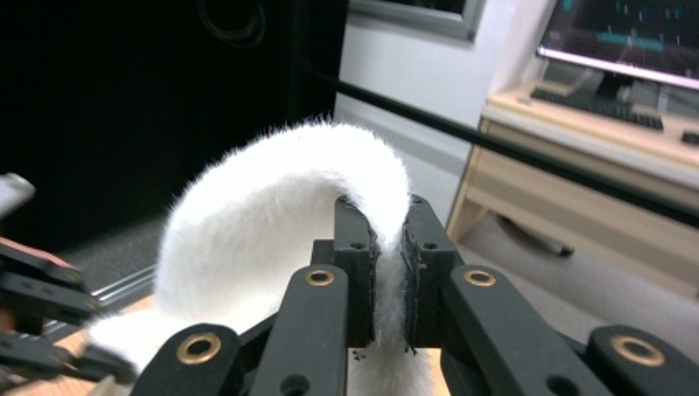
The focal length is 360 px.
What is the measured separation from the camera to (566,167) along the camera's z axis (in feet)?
2.918

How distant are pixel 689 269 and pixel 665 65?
26.71 inches

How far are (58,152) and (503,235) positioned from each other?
190.9 cm

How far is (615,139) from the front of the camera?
1.063 m

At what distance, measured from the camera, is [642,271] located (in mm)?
1165

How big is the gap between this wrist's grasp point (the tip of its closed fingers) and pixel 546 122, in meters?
1.236

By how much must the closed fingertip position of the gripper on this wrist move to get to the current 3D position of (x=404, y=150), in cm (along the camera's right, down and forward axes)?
(23.3, -20.9, 144.5)

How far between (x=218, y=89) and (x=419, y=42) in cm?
84.4

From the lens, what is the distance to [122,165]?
1379 millimetres

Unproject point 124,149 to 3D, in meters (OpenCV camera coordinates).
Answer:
(-0.850, -0.183, 1.350)

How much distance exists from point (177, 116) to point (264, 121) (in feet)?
1.487

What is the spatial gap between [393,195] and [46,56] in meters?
1.360

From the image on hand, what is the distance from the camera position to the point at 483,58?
47.15 inches

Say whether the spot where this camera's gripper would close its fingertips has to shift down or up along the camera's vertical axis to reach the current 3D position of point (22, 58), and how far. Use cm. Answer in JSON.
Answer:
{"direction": "up", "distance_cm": 39.7}

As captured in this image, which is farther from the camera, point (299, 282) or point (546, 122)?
point (546, 122)

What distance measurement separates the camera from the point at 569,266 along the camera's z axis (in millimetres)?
1668

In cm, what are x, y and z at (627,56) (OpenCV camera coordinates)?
(98.5, -49.8, 125.8)

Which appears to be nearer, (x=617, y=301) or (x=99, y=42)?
(x=99, y=42)

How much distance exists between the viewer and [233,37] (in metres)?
1.424

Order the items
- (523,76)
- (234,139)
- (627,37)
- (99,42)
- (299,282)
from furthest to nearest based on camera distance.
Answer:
(234,139) → (523,76) → (627,37) → (99,42) → (299,282)

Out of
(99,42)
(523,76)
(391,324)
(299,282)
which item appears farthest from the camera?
(523,76)

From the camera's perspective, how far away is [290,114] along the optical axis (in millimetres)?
1460

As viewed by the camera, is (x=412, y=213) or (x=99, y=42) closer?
(x=412, y=213)

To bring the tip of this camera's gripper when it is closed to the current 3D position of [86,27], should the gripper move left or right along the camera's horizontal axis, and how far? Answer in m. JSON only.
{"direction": "left", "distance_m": 0.800}

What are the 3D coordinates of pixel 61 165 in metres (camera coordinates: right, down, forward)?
(-0.985, -0.109, 1.220)

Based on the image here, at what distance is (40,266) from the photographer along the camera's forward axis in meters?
0.207

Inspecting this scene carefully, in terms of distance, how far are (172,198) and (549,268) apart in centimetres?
176.3
